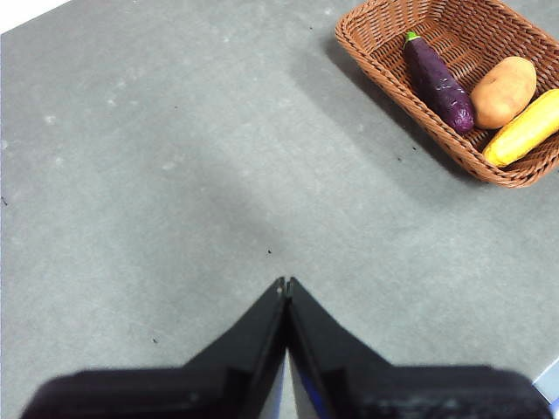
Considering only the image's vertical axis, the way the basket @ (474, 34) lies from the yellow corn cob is up.
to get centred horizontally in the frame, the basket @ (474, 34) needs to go left.
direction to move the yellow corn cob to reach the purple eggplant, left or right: left
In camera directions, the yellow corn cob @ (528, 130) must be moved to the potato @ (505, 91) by 18 millimeters to the left, 46 millimeters up and 13 millimeters forward.
